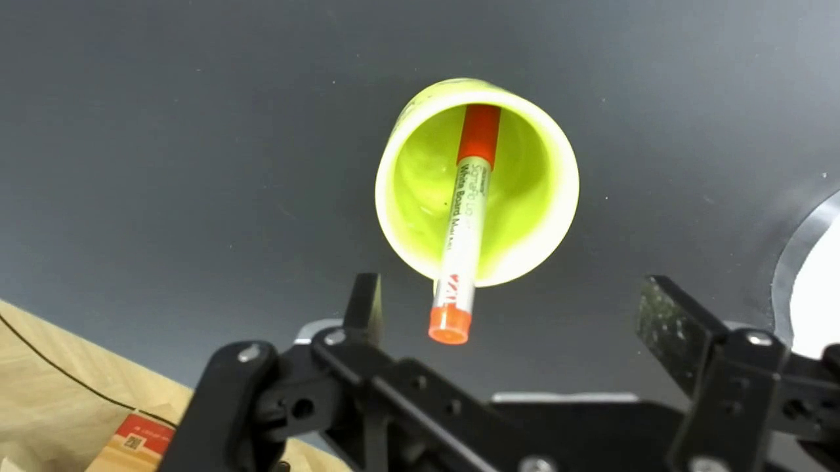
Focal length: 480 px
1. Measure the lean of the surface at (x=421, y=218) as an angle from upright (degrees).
1°
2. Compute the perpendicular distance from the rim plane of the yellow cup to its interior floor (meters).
0.087 meters
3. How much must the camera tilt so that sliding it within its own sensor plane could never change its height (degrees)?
23°
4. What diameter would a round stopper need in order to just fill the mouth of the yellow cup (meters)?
0.077 meters
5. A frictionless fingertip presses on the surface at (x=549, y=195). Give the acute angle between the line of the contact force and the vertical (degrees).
87°
